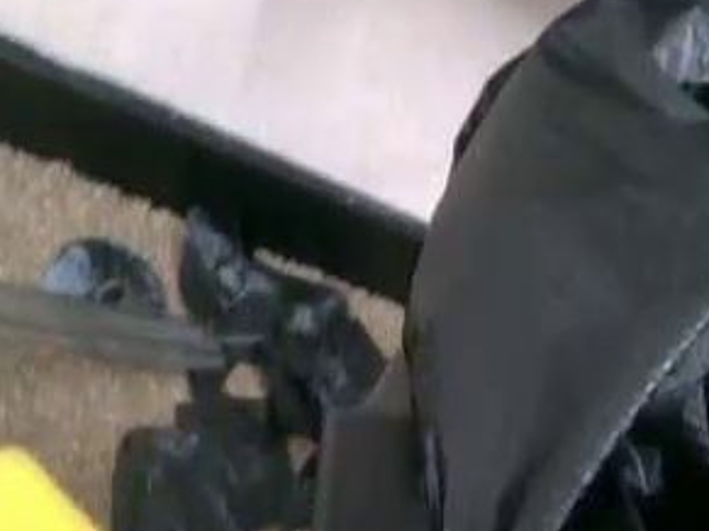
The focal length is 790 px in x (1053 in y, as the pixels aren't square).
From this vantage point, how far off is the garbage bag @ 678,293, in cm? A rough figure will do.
Estimated at 10 cm.
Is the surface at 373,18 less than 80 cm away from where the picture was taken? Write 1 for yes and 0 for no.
1
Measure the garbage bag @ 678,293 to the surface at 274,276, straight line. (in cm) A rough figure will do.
About 38 cm, straight-line.
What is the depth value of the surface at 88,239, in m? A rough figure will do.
Somewhere near 0.42 m.
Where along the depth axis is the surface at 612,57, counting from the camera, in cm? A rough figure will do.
Looks like 12 cm.
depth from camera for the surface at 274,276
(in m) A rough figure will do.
Roughly 0.47 m.
